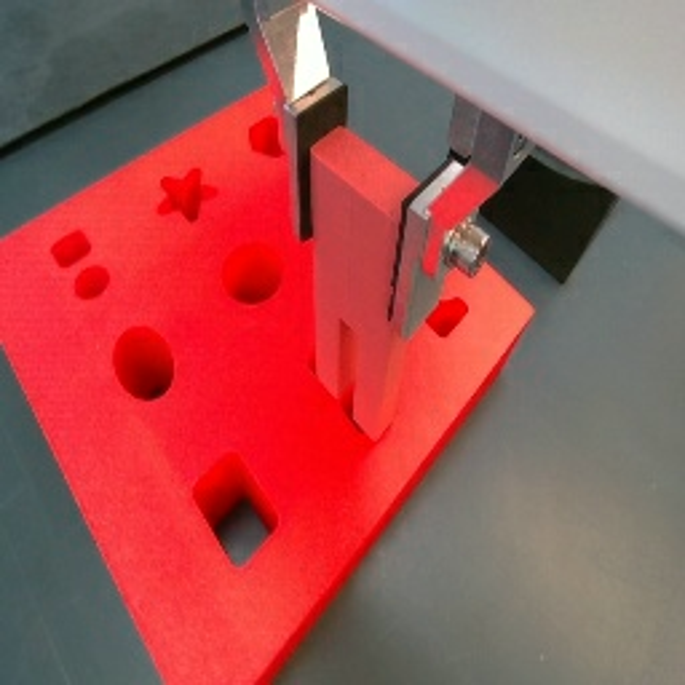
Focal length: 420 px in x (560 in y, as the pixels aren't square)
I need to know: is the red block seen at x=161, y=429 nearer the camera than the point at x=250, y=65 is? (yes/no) Yes
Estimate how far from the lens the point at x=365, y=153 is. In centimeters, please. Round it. Approximately 13 centimeters
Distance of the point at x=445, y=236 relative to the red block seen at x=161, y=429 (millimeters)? Approximately 146 millimeters
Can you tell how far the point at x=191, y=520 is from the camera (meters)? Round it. Approximately 0.18 meters
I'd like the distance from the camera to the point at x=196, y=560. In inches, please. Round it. Approximately 7 inches
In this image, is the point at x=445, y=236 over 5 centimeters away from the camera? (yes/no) Yes
